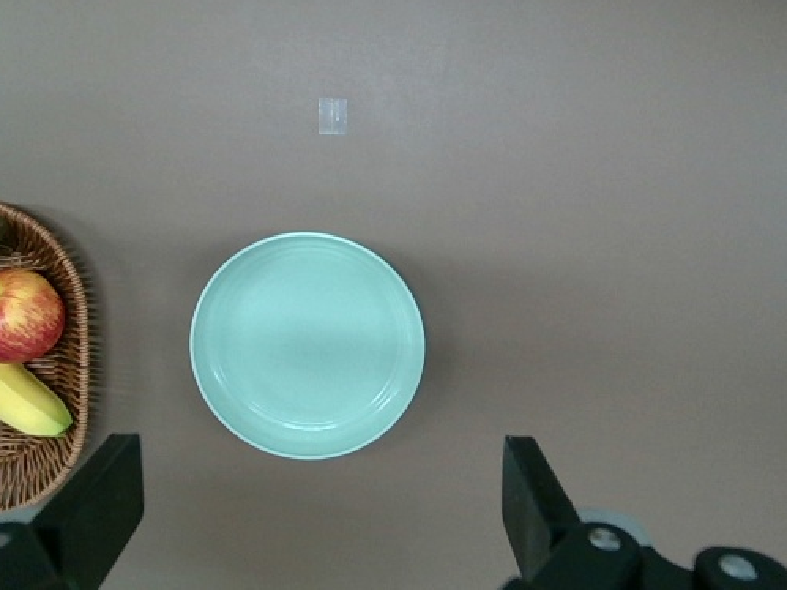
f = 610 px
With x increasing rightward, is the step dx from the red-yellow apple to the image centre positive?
yes
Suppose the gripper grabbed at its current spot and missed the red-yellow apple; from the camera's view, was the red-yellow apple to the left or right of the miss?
left
